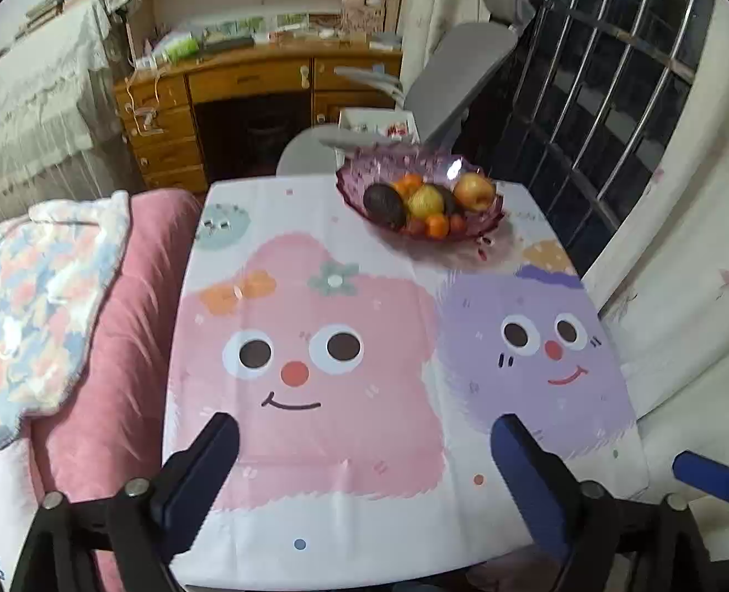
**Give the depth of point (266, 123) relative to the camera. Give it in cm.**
160.8 cm.

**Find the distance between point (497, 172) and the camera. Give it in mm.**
1035 mm.

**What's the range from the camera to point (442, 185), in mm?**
595 mm.

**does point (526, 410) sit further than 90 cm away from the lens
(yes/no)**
No.

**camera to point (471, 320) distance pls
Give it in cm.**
45.7 cm.

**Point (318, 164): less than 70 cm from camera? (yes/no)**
No.

